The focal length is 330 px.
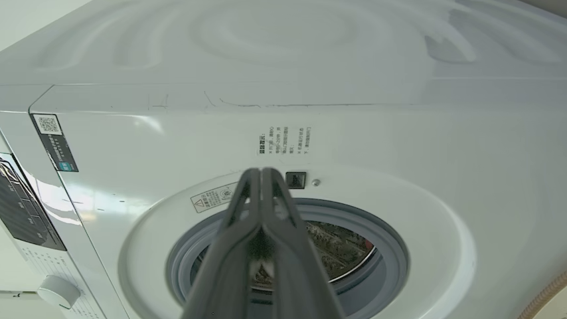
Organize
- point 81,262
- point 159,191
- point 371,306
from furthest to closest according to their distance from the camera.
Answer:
point 371,306 > point 81,262 > point 159,191

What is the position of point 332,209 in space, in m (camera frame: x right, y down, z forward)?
(0.056, 0.058, 0.388)

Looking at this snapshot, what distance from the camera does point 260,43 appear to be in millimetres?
408

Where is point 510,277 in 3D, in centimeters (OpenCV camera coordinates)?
(31.0, 16.1, 46.1)

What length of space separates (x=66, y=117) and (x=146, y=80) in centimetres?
7.9

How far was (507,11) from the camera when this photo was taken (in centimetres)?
59.7

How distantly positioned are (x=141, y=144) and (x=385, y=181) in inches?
10.07

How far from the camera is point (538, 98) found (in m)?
0.310

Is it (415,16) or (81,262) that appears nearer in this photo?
(81,262)

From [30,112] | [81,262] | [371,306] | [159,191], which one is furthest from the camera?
[371,306]

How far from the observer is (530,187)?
359 mm

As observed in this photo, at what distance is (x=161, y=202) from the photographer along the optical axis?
34.1 cm

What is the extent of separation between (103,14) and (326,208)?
46.4 cm

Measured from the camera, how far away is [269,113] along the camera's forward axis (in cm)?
28.3

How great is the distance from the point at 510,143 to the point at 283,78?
0.734ft

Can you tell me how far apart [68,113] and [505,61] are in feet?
1.487

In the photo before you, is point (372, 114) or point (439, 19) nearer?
point (372, 114)

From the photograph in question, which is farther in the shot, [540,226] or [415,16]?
[415,16]

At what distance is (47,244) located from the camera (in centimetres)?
38.3

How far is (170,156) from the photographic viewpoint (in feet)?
0.998

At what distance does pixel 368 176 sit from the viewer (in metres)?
0.360

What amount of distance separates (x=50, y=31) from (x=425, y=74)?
483mm

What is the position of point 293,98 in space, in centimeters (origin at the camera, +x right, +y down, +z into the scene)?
(0.8, -5.4, 28.9)
